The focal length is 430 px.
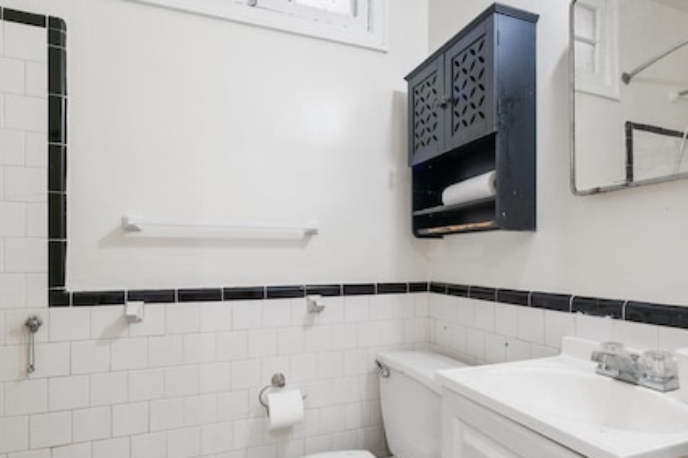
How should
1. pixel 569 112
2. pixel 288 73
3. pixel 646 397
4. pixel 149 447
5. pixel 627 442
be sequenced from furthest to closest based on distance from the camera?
1. pixel 288 73
2. pixel 149 447
3. pixel 569 112
4. pixel 646 397
5. pixel 627 442

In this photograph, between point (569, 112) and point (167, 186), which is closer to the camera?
point (569, 112)

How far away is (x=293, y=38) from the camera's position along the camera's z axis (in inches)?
71.0

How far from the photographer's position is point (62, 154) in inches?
58.3

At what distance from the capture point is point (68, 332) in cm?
146

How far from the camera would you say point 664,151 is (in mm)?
1003

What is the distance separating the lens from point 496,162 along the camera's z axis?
1392mm

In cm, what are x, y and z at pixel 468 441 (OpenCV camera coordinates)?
(30, 50, 97)

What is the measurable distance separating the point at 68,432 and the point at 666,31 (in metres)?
2.10

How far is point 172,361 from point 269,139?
91 centimetres

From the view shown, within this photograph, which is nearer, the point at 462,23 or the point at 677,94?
the point at 677,94

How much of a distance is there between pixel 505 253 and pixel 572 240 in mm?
286

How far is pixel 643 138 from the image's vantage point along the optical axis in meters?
1.06

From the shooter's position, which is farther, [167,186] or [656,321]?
[167,186]

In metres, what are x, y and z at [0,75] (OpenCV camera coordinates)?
(-1.09, -0.48, 1.45)

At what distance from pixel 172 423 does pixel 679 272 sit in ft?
5.38

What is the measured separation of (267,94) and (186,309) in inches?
34.9

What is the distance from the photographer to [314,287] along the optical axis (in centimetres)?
175

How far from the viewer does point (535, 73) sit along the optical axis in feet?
4.61

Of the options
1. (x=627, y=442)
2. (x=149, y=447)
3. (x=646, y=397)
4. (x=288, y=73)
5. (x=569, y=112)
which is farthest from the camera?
(x=288, y=73)

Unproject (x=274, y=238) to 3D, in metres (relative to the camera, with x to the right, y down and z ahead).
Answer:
(-0.27, 0.04, 1.72)

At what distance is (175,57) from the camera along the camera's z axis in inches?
64.9

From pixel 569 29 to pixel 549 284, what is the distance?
0.77 meters
